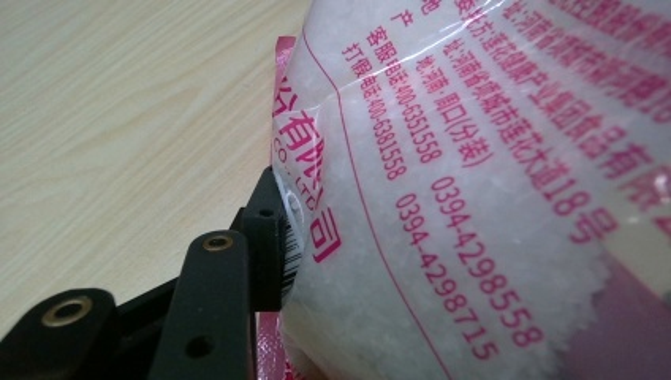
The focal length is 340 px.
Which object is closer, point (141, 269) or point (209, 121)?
point (141, 269)

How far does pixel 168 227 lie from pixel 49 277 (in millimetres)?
48

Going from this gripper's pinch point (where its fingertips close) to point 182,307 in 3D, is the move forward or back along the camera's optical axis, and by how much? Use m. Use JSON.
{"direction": "back", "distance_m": 0.059}

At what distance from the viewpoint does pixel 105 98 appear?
17.5 cm

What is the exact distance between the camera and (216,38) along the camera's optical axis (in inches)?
7.30

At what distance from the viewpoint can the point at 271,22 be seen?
0.18 metres

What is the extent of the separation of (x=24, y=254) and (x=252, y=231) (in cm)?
12.2

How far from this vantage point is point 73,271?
127 millimetres

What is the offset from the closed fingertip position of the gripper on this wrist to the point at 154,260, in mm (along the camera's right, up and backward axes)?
(-76, -24, -13)

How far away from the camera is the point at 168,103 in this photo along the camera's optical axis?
165 mm

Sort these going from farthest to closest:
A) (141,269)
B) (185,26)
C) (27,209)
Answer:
(185,26)
(27,209)
(141,269)

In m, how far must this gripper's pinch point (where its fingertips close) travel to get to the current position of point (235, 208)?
0.05

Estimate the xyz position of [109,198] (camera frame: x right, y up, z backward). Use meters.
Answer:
(-0.094, -0.003, -0.142)

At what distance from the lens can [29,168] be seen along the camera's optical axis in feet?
0.52

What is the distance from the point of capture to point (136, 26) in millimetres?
205

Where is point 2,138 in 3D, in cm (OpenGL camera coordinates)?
(-16.8, 2.6, -17.2)

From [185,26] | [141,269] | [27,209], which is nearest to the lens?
[141,269]

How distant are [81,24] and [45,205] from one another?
0.447 ft

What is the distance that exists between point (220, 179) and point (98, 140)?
0.07 metres

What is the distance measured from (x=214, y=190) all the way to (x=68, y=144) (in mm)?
87

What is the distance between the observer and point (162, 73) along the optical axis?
0.583 ft

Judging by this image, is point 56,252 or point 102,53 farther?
point 102,53

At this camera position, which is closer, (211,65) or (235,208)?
(235,208)

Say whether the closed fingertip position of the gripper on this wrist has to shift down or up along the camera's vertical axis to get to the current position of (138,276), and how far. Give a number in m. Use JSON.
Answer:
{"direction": "down", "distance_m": 0.029}

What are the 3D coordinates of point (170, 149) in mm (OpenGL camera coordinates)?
(-72, 18, -150)

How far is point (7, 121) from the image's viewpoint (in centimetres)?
17.9

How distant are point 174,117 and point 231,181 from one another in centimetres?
5.1
